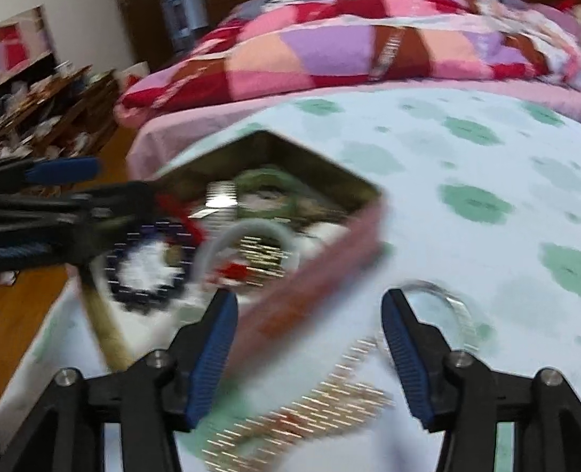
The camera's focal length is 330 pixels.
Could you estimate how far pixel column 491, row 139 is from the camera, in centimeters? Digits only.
29.3
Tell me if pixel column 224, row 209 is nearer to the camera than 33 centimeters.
yep
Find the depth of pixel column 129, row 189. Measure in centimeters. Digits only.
15.6
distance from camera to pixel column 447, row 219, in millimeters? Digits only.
236
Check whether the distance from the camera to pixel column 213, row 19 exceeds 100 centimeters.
yep
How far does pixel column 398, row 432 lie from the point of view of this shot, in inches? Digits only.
5.6
